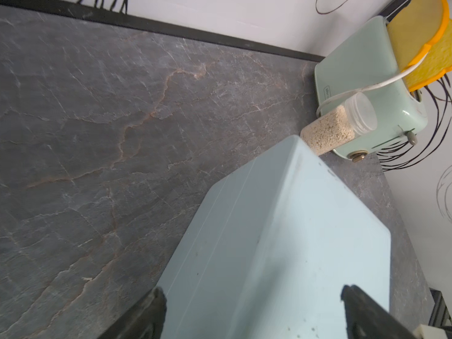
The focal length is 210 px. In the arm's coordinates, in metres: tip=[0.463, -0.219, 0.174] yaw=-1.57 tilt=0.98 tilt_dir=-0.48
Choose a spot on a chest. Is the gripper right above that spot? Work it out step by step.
Chest: at (280, 247)
Going straight down, the gripper lands at: (253, 294)
Offset right in the image ≈ 0.018 m
Offset up in the image ≈ 0.021 m
Image right, in the arm's axes = (cos(yaw), sin(yaw)) = (cos(-1.57), sin(-1.57)) = (0.001, -1.000)
Image up, in the arm's axes = (-sin(yaw), cos(yaw)) = (1.000, 0.001)
Move = offset right × image right + offset up × image up = 0.018 × (0.001, -1.000) + 0.021 × (1.000, 0.001) = (0.021, -0.018) m
Target = tip + move = (0.463, -0.219) + (0.021, -0.018) = (0.484, -0.237) m
Length of the move = √(0.021² + (-0.018)²) = 0.028 m
Lined up (within 0.02 m)? 0.028 ≥ 0.02, so no
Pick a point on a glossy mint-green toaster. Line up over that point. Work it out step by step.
Glossy mint-green toaster: at (365, 72)
Going straight down, the gripper lands at: (253, 294)
Offset right in the image ≈ 0.275 m
Offset up in the image ≈ 0.320 m
Image right, in the arm's axes = (cos(yaw), sin(yaw)) = (cos(-1.57), sin(-1.57)) = (0.001, -1.000)
Image up, in the arm's axes = (-sin(yaw), cos(yaw)) = (1.000, 0.001)
Move = offset right × image right + offset up × image up = 0.275 × (0.001, -1.000) + 0.320 × (1.000, 0.001) = (0.320, -0.275) m
Target = tip + move = (0.463, -0.219) + (0.320, -0.275) = (0.783, -0.494) m
Length of the move = √(0.320² + (-0.275)²) = 0.422 m
Lined up before moving (within 0.02 m)? 0.422 ≥ 0.02, so no
